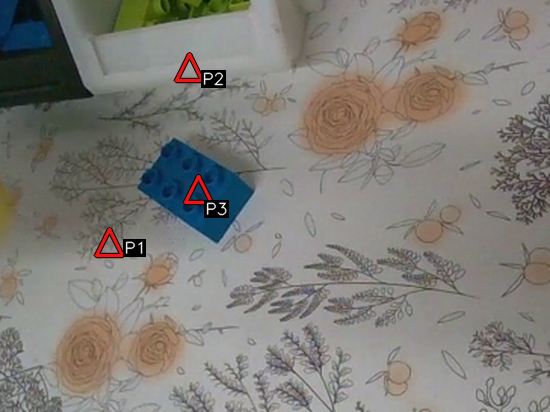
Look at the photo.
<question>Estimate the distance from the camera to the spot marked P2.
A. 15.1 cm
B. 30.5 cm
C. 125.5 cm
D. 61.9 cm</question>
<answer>B.</answer>
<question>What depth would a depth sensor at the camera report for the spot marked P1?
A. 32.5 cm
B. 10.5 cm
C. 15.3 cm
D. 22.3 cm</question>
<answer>A.</answer>
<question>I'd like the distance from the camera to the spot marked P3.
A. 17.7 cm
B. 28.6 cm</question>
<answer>B.</answer>
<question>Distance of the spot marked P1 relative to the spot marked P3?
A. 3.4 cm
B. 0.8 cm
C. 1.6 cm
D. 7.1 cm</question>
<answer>D.</answer>
